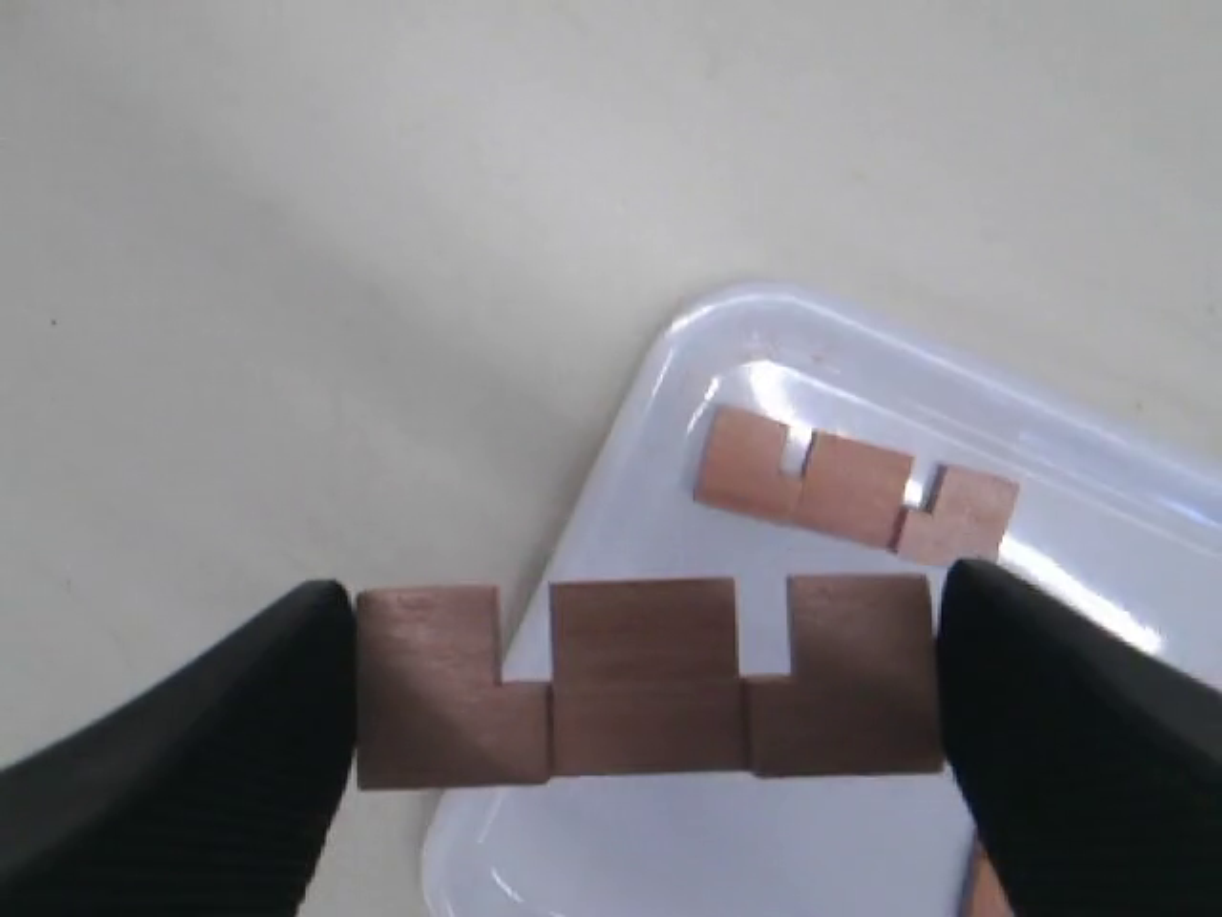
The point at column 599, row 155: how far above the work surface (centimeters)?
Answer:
0.0
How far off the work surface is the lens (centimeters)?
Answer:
23.7
